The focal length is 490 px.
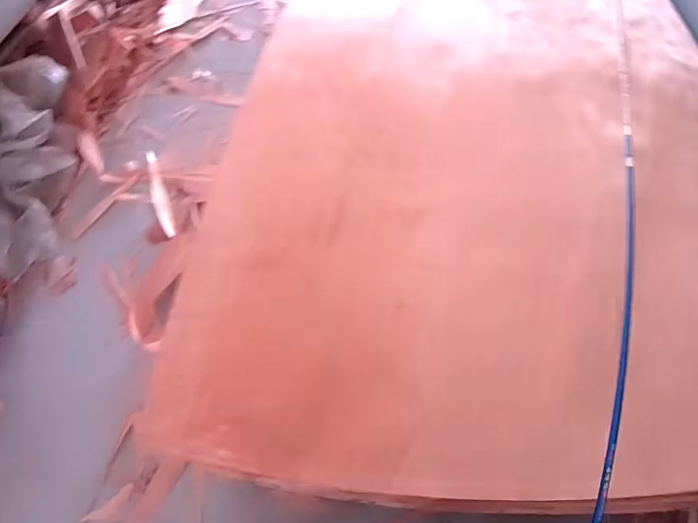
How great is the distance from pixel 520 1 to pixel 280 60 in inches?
29.44

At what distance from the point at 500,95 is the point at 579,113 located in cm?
19.6

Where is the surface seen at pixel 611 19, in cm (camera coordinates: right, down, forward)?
(80.1, -74.7, 121.6)

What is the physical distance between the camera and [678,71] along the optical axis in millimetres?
1092

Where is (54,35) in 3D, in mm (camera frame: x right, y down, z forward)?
(-1435, -1063, 1855)

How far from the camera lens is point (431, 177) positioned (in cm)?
98.8

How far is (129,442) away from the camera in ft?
4.273

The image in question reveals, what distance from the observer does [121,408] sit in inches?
53.08

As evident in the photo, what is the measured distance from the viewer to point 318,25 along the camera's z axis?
126.1 cm

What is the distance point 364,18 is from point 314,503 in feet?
4.391

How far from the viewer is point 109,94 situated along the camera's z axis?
1.961 meters

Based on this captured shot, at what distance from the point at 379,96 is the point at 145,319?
3.413 feet

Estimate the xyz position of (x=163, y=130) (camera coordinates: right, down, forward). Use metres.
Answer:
(-0.823, -0.572, 2.003)

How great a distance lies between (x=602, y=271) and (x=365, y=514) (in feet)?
2.769

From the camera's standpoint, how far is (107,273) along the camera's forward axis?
1.706m

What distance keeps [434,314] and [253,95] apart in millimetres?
703

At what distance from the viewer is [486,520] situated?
1.162 m

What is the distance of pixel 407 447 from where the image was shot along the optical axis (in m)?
0.754
